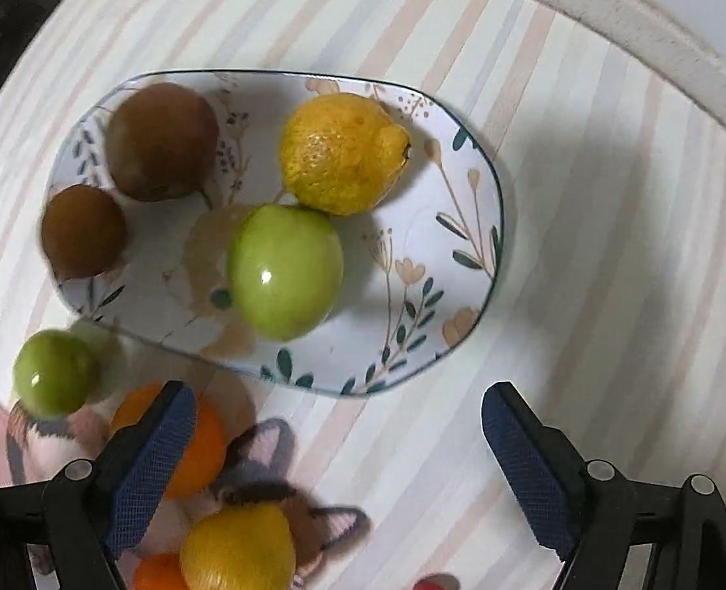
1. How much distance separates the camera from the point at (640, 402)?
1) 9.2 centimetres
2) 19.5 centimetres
2
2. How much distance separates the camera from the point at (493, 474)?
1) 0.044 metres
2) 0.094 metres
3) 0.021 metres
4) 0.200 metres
4
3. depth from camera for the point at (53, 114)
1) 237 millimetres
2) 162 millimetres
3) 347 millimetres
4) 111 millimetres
1
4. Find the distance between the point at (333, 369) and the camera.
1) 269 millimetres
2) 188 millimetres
2
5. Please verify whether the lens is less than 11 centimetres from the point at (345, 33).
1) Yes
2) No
2
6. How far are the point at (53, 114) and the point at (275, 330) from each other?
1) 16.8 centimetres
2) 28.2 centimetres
2
